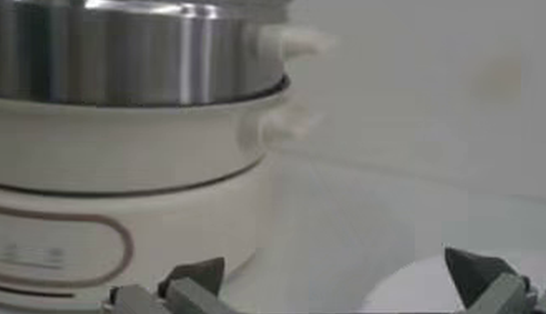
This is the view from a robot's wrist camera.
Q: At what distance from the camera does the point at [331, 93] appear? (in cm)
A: 72.0 cm
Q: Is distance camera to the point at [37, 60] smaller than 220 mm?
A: nope
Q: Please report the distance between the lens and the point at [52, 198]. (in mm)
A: 355 mm
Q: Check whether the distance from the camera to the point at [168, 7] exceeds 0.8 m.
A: nope
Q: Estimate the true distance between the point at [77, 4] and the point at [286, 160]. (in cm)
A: 44.6 cm
